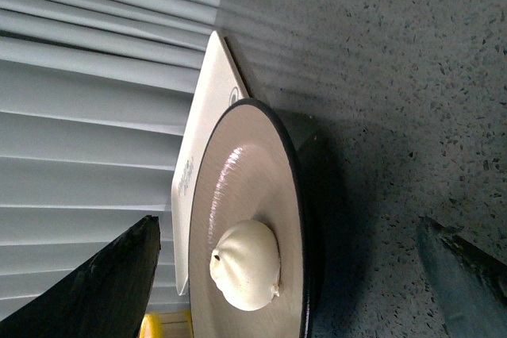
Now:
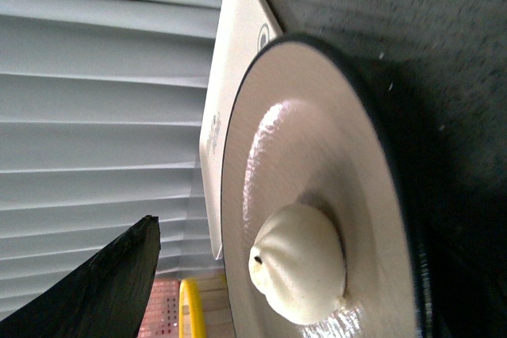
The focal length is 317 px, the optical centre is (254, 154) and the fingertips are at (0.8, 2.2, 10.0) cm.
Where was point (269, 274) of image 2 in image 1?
[224, 267]
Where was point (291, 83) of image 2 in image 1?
[248, 133]
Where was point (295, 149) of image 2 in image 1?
[251, 181]
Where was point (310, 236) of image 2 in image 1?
[255, 239]
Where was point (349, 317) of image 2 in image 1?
[280, 299]
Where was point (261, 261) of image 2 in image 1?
[219, 258]
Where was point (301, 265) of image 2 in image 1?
[247, 258]
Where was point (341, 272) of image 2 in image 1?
[277, 266]
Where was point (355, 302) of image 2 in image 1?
[285, 288]
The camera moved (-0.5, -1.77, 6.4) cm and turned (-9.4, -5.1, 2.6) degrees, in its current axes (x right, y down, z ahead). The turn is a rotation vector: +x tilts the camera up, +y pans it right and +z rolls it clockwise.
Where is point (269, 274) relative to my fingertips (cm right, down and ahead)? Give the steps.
In image 1: (224, 267)
Lens distortion: small
Without the rotation = (224, 267) rotated by (9.4, 5.1, -2.6) degrees = (257, 211)
Shift in y = 211 - 274 = -63 px
Pixels from centre = 211 - 154 = 57 px
Depth = (focal length × move down - pixels from centre × move ahead) / shift = (317 × (-1.77) - 57 × 6.4) / (-63) = (-561.09 - 364.8) / (-63) = -925.89 / (-63) = 14.7 cm
Right of the camera = (x - centre x) × depth / focal length = (269 - 254) × 14.7 / 317 = 0.7 cm
Down from the camera = (y - centre y) × depth / focal length = (274 - 154) × 14.7 / 317 = 5.6 cm
From the fingertips = (right, down, depth) - fingertips = (0.7, 5.6, 14.7) - (0.8, 2.2, 10.0) = (-0.1, 3.4, 4.7) cm
Would the fingertips close on that exact spot? no
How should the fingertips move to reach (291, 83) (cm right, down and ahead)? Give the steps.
In image 1: (248, 133)
Lens distortion: small
Without the rotation = (248, 133) rotated by (9.4, 5.1, -2.6) degrees = (274, 79)
Shift in x = 274 - 291 = -17 px
Pixels from centre = 274 - 254 = 20 px
Depth = (focal length × move right - pixels from centre × move ahead) / shift = (317 × (-0.5) - 20 × 6.4) / (-17) = (-158.5 - 128) / (-17) = -286.5 / (-17) = 16.9 cm
Right of the camera = (x - centre x) × depth / focal length = (291 - 254) × 16.9 / 317 = 2.0 cm
Down from the camera = (y - centre y) × depth / focal length = (83 - 154) × 16.9 / 317 = -3.8 cm
From the fingertips = (right, down, depth) - fingertips = (2.0, -3.8, 16.9) - (0.8, 2.2, 10.0) = (1.2, -6.0, 6.9) cm
Would the fingertips close on that exact spot? no
